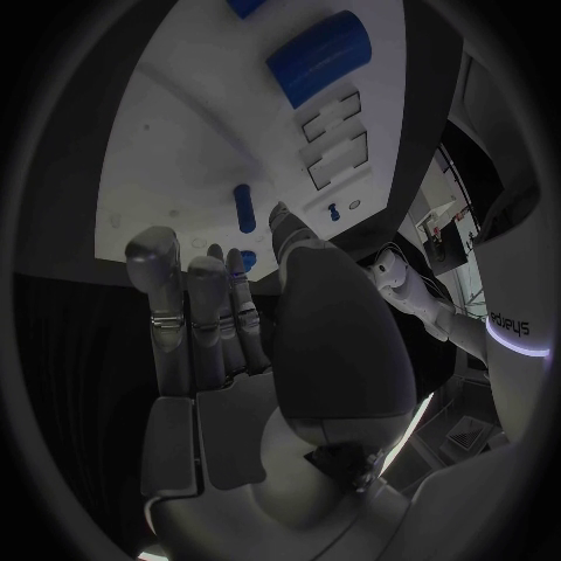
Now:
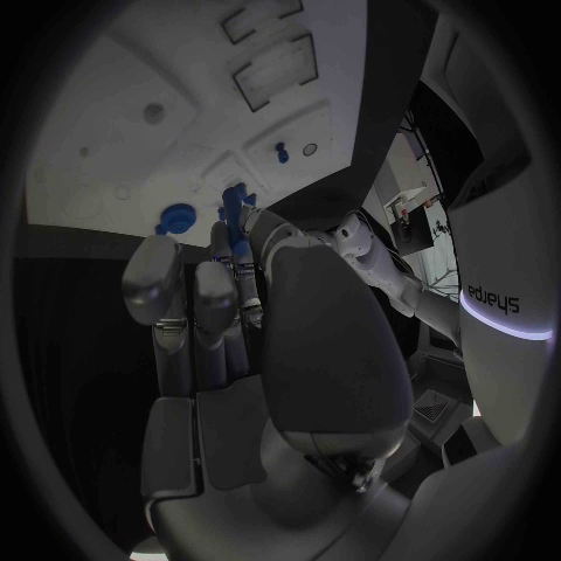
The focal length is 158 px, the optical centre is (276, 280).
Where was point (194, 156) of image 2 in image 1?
[264, 217]
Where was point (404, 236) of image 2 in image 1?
[438, 254]
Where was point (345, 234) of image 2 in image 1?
[382, 269]
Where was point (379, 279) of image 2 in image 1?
[414, 307]
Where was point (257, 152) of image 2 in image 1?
[313, 212]
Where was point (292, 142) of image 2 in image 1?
[341, 201]
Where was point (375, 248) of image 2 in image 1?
[410, 278]
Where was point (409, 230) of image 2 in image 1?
[442, 247]
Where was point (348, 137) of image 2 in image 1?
[385, 188]
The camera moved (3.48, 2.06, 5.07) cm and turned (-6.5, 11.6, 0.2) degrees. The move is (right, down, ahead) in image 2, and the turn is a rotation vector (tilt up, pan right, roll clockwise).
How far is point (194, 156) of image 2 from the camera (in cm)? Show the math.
Match in image 1: (264, 217)
Lens distortion: too large to triangulate
Estimated depth ~ 14.4 cm
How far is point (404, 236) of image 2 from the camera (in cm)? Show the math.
Match in image 1: (438, 254)
Lens distortion: too large to triangulate
Estimated depth ~ 134.0 cm
